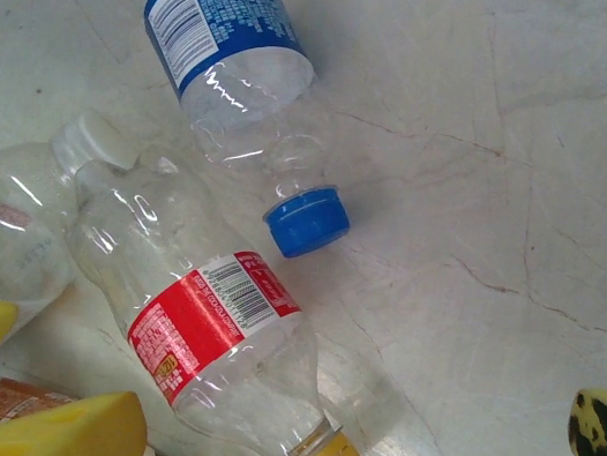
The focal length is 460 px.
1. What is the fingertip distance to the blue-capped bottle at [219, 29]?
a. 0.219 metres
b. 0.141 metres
b
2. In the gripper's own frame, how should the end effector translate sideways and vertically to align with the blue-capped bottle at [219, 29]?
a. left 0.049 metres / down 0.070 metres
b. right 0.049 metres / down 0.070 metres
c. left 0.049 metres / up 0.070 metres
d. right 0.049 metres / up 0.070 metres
c
